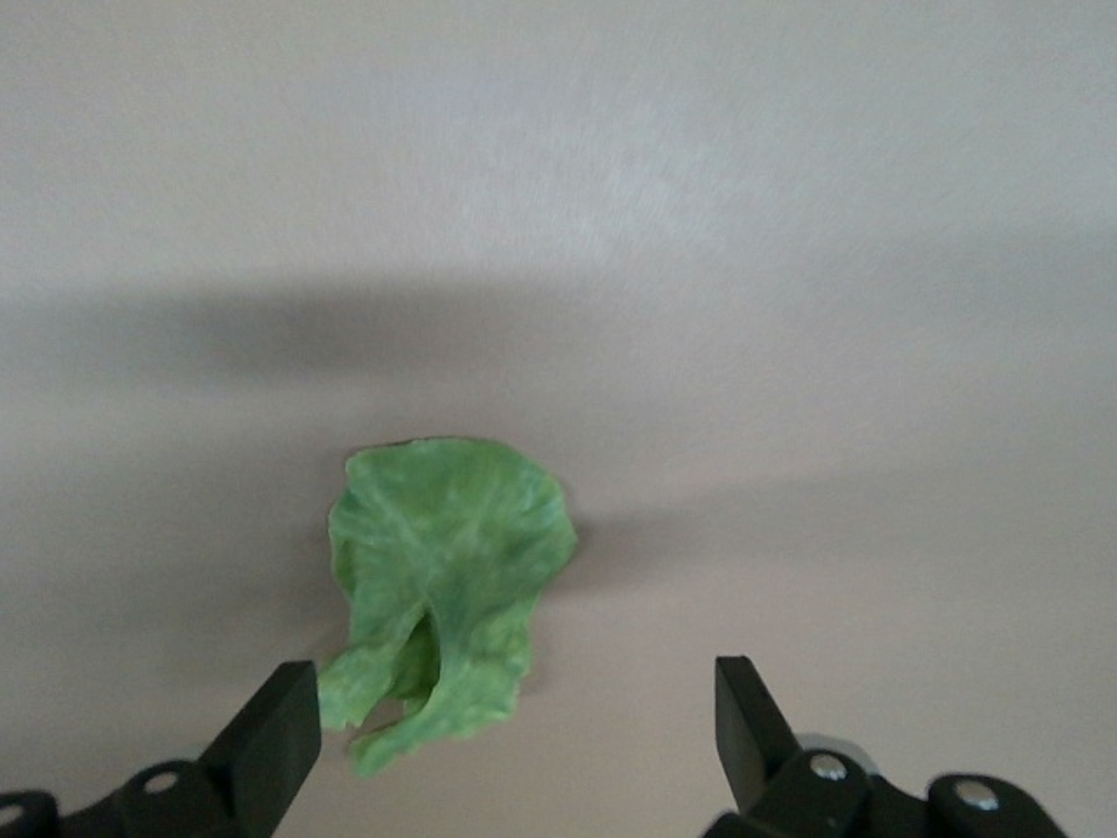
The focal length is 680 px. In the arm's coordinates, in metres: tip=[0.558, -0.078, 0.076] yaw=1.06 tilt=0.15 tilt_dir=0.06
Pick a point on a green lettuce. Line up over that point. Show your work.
Green lettuce: at (451, 531)
Where the gripper would land: (511, 536)
Offset right in the image ≈ -0.020 m
Offset up in the image ≈ 0.004 m
Image right, in the arm's axes = (cos(yaw), sin(yaw)) = (cos(1.06), sin(1.06)) = (0.489, 0.872)
Image up, in the arm's axes = (-sin(yaw), cos(yaw)) = (-0.872, 0.489)
Move = offset right × image right + offset up × image up = -0.020 × (0.489, 0.872) + 0.004 × (-0.872, 0.489) = (-0.013, -0.015) m
Goal = tip + move = (0.558, -0.078) + (-0.013, -0.015) = (0.545, -0.093) m
Length of the move = √((-0.013)² + (-0.015)²) = 0.01985 m
Lined up before the move (within 0.02 m)? 0.01985 < 0.02, so yes
